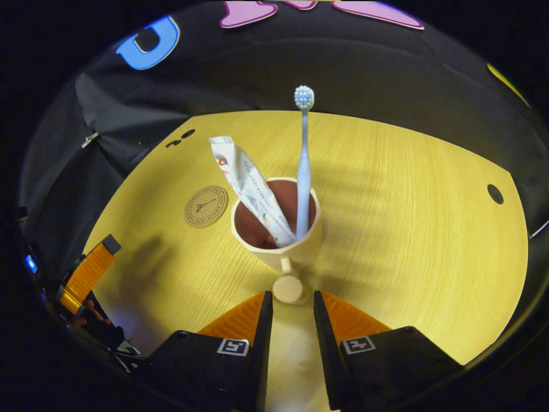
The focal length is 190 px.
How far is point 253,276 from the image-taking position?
221 mm

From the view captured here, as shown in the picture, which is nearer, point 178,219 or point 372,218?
point 372,218

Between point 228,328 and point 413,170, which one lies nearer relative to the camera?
point 228,328

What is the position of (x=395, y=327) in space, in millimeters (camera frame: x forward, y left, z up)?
(133, -137, -161)

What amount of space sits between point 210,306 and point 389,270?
240mm

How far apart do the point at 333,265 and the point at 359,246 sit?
0.143 feet

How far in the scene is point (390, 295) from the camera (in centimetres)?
16.0

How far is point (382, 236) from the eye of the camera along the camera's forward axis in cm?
20.5

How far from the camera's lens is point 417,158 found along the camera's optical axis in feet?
0.841

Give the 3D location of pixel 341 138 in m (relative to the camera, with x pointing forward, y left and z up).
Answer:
(0.327, -0.131, 0.154)

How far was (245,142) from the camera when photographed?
0.397 m

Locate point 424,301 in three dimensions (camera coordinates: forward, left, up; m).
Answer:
(0.138, -0.179, -0.131)

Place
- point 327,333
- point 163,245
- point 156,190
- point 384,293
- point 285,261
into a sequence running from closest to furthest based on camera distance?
point 327,333, point 285,261, point 384,293, point 163,245, point 156,190

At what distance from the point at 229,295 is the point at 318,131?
1.239 feet

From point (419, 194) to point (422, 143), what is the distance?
0.167 metres

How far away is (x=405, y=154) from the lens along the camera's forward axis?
26.9 cm

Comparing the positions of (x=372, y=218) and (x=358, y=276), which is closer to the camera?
(x=358, y=276)

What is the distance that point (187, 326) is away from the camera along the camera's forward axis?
0.192 metres

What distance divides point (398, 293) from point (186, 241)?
323mm

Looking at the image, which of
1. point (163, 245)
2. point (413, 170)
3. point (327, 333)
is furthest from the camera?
point (163, 245)

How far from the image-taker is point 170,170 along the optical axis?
428 millimetres

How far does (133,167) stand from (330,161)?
3.098ft

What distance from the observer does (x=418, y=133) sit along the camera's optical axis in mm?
290
